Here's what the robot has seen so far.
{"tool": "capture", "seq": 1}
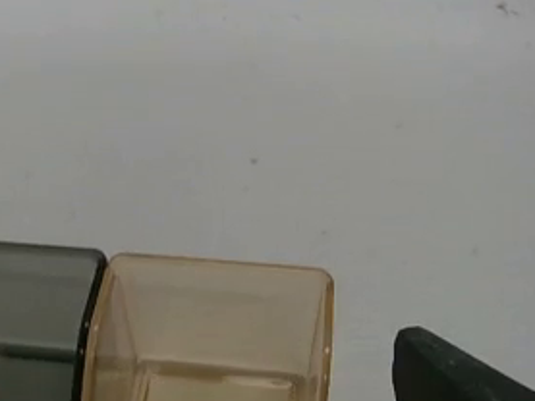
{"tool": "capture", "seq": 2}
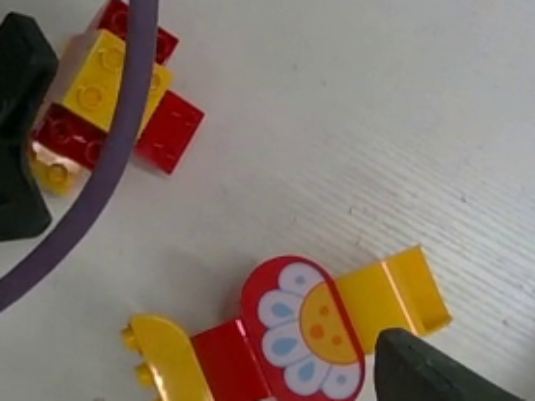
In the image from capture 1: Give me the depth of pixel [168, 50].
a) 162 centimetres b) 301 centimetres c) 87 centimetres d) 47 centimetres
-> d) 47 centimetres
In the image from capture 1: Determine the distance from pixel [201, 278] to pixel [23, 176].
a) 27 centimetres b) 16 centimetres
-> b) 16 centimetres
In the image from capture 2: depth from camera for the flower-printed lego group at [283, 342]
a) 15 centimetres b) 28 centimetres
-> b) 28 centimetres
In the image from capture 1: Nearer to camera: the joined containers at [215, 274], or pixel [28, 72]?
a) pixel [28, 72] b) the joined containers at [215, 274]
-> b) the joined containers at [215, 274]
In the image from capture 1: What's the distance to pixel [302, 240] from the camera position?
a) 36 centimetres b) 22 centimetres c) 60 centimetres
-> a) 36 centimetres
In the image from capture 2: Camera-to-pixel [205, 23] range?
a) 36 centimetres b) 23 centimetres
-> a) 36 centimetres
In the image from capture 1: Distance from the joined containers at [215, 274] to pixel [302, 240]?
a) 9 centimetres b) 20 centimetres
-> a) 9 centimetres
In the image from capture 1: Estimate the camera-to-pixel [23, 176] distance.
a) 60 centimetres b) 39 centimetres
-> b) 39 centimetres
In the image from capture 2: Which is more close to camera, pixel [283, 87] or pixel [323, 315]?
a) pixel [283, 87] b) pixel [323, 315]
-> b) pixel [323, 315]
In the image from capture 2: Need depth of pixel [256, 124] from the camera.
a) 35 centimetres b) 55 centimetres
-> a) 35 centimetres
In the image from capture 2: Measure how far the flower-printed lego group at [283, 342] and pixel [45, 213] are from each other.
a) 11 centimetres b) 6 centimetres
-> a) 11 centimetres
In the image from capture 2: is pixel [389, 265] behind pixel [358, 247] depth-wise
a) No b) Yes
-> a) No
